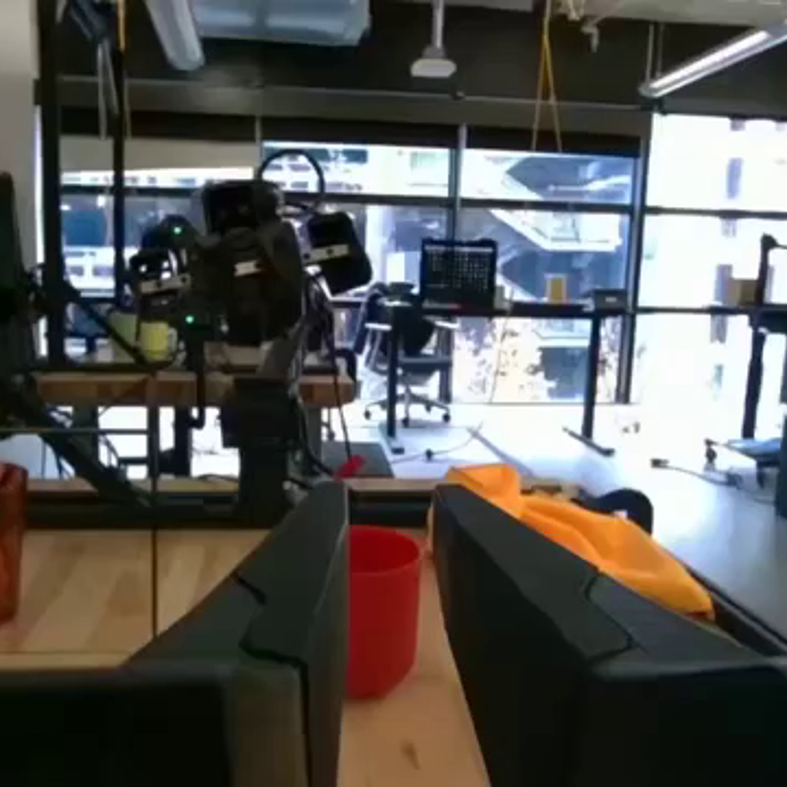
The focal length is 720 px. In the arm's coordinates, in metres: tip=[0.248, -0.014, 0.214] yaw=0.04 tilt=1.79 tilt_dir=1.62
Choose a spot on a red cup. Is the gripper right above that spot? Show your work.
Red cup: pixel (383, 549)
Where the gripper would land: below the picture
Offset right in the picture: about 0.027 m
Offset up in the picture: about 0.383 m
Picture right, in the arm's axes = (cos(yaw), sin(yaw)) = (cos(0.04), sin(0.04)) = (0.999, 0.040)
Picture up, in the arm's axes = (-sin(yaw), cos(yaw)) = (-0.040, 0.999)
Move = offset right * picture right + offset up * picture up = 0.027 * (0.999, 0.040) + 0.383 * (-0.040, 0.999) = (0.012, 0.384) m
New position = tip + move = (0.248, -0.014) + (0.012, 0.384) = (0.260, 0.370) m
Distance to move = sqrt(0.012^2 + 0.384^2) = 0.384 m
Lined up (within 0.02 m)? 0.384 >= 0.02, so no
